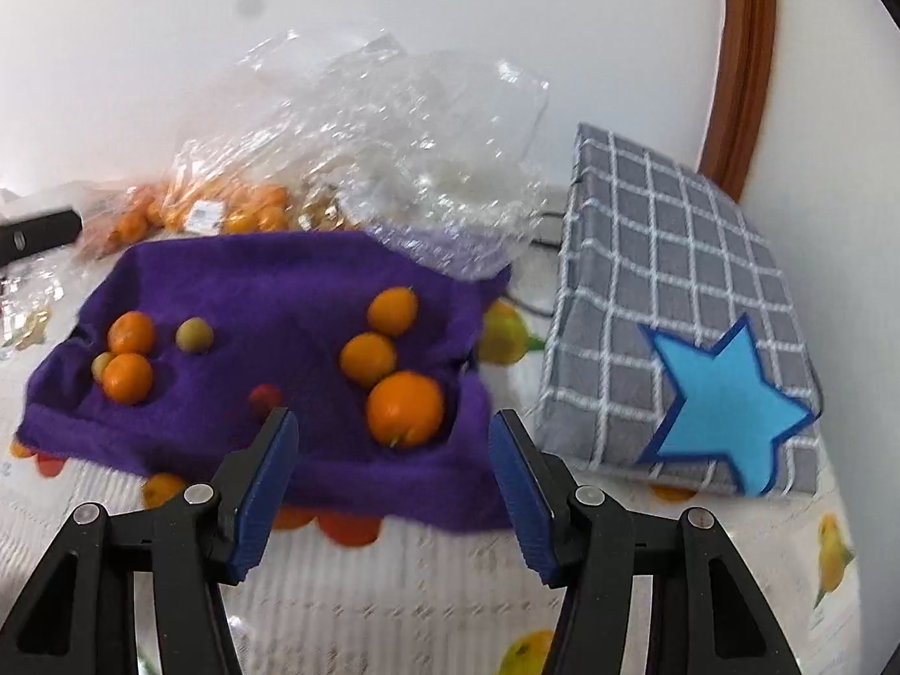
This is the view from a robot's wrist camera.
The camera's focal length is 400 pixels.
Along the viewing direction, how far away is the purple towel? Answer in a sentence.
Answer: The depth of the purple towel is 32.6 cm.
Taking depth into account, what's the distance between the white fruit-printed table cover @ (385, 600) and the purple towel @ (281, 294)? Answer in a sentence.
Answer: The white fruit-printed table cover and the purple towel sit about 24.4 cm from each other.
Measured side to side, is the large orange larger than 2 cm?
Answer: yes
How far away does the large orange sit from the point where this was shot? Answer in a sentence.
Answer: Looking through the camera, the large orange is about 20.5 cm away.
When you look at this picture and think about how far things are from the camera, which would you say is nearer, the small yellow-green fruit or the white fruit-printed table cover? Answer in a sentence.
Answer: Of the white fruit-printed table cover and the small yellow-green fruit, the one nearer the lens is the white fruit-printed table cover.
